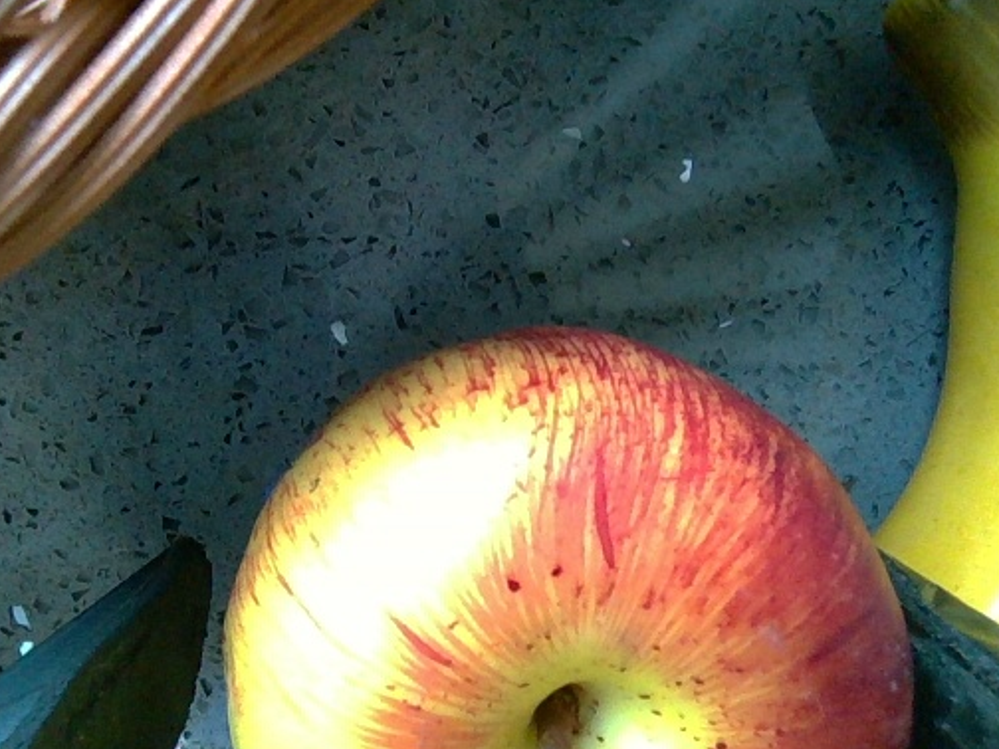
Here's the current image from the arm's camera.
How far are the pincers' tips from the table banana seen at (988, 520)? 68 mm.
